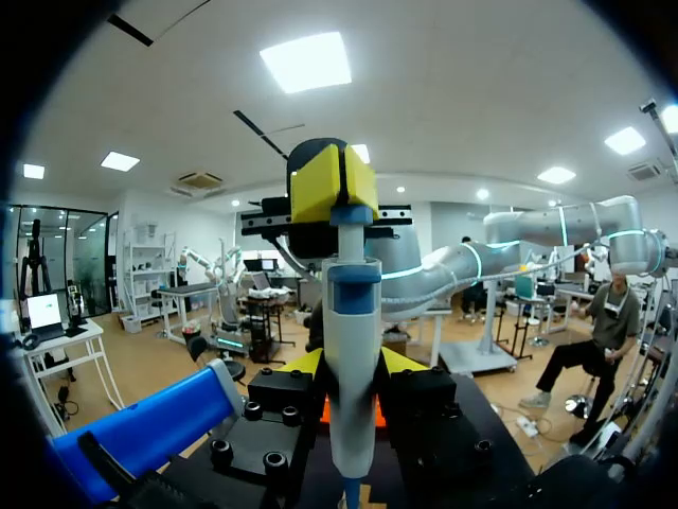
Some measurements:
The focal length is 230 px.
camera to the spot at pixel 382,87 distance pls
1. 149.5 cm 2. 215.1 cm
1

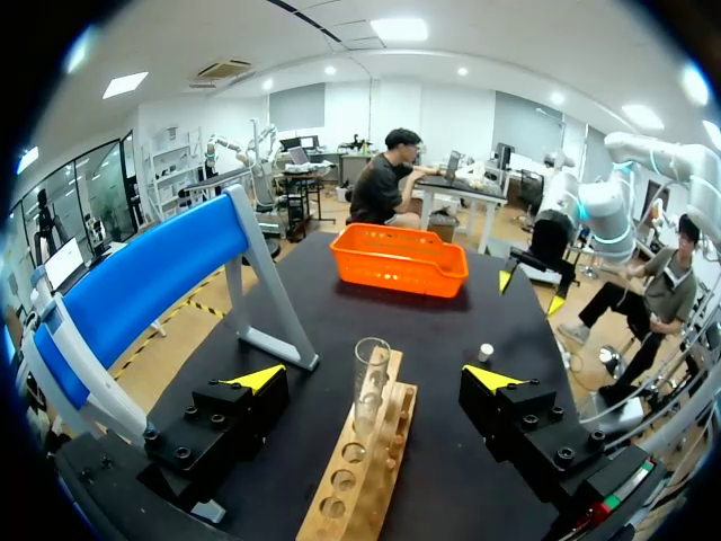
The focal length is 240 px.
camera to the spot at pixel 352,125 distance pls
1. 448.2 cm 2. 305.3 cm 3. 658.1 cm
1

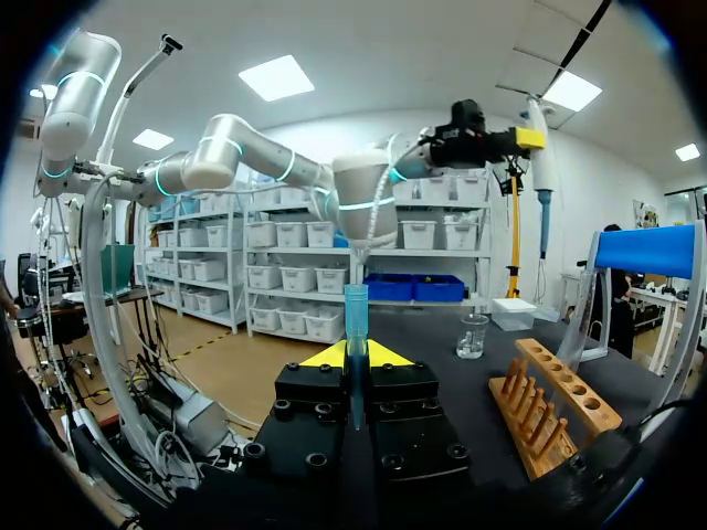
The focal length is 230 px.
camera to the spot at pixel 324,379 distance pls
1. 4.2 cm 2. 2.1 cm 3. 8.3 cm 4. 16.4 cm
3

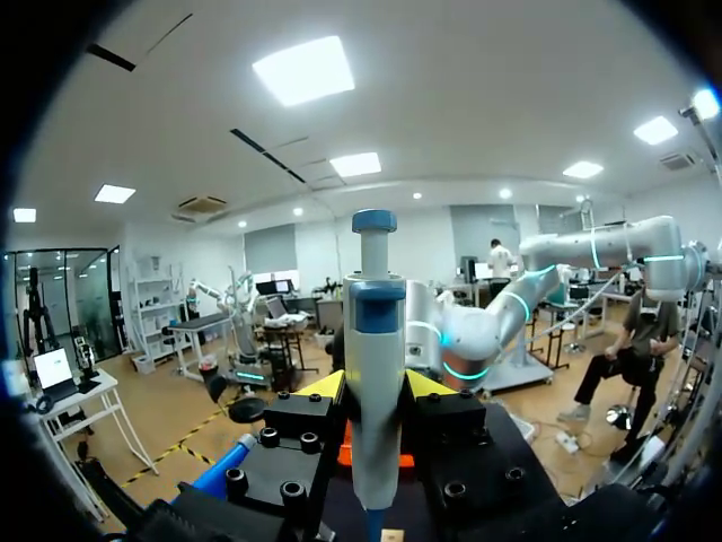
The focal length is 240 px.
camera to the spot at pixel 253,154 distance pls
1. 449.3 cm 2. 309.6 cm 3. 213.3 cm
3

